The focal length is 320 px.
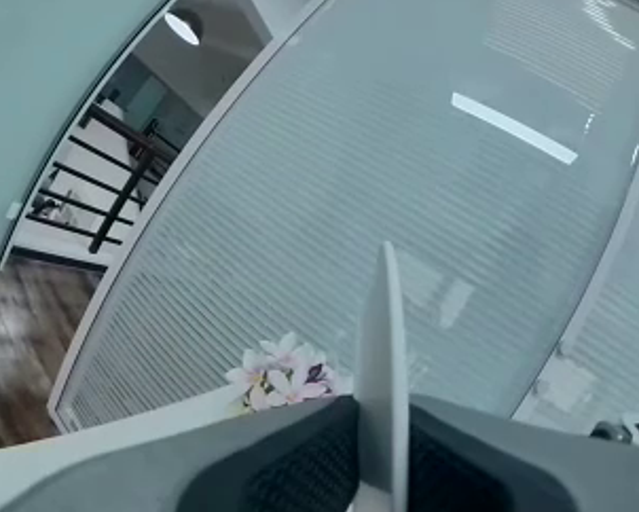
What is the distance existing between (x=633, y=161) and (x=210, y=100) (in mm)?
3794

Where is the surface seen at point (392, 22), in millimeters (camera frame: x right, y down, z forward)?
(207, -726, 831)

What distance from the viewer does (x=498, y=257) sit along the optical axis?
0.636m

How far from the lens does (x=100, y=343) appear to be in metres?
0.939

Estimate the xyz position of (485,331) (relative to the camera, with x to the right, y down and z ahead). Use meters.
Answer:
(0.351, 0.166, 0.618)

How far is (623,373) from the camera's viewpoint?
0.496 meters

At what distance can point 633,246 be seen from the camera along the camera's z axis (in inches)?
20.80

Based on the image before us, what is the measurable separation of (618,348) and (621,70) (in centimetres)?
78.3

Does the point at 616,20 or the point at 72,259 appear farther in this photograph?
the point at 72,259

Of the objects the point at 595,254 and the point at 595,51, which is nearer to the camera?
the point at 595,254

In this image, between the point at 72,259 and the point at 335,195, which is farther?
the point at 72,259

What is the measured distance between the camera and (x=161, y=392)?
0.838 m

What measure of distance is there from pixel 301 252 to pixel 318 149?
279mm

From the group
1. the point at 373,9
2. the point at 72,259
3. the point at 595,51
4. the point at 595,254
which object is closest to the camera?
the point at 595,254

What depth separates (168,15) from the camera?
2935mm

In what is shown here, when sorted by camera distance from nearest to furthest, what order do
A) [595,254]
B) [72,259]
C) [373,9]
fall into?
1. [595,254]
2. [373,9]
3. [72,259]

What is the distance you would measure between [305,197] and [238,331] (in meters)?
0.376

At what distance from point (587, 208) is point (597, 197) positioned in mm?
43

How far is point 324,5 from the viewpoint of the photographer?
0.922 meters

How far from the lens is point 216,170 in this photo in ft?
2.969

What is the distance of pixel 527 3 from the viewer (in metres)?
0.711

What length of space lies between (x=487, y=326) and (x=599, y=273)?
0.932 ft

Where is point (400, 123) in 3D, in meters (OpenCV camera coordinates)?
(0.203, -0.342, 0.762)
